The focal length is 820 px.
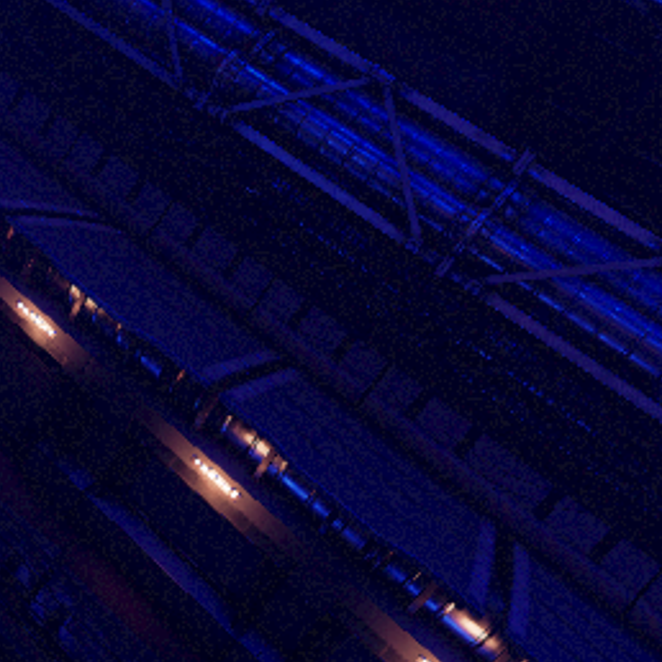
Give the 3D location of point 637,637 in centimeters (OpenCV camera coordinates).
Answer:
(437, 453, 1410)

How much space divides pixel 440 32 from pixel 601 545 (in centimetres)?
1649

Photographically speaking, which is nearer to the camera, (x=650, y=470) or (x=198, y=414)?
(x=650, y=470)

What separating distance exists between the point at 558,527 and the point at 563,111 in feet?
81.2

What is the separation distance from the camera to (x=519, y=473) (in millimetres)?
14809

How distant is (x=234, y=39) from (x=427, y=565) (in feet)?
31.7

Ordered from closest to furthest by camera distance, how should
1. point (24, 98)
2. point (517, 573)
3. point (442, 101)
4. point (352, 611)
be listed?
point (517, 573) < point (352, 611) < point (24, 98) < point (442, 101)

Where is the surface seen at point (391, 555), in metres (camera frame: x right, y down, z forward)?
(0.88, 3.90, 15.45)

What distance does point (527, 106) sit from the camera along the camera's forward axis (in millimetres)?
35094

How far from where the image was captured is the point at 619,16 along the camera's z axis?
1379 inches

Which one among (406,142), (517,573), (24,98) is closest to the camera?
(517,573)

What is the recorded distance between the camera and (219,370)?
465 inches

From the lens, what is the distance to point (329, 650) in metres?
16.2

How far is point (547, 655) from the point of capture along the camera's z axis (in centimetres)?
1079

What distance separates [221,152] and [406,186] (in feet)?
16.6

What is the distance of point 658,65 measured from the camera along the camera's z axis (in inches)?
1322

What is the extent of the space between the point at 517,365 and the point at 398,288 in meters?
2.46

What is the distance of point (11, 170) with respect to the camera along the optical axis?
13.8 m

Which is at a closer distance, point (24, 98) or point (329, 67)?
point (329, 67)

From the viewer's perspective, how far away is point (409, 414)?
15092 mm

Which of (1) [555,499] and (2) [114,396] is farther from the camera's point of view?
(2) [114,396]

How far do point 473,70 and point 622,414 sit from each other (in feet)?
46.7

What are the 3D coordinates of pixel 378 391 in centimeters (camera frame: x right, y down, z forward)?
(68, 101, 1520)
